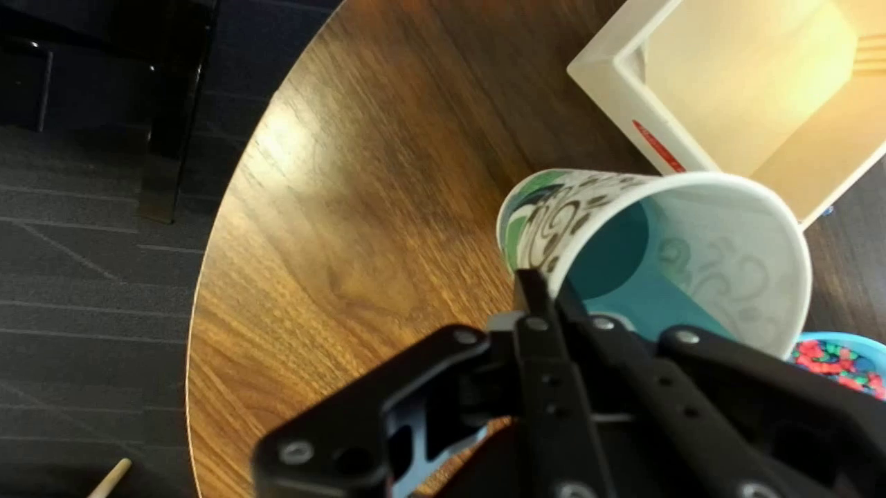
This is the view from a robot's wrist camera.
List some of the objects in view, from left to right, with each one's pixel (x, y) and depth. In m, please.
1. black furniture: [137, 65]; 0.911 m
2. white box: [788, 97]; 0.294 m

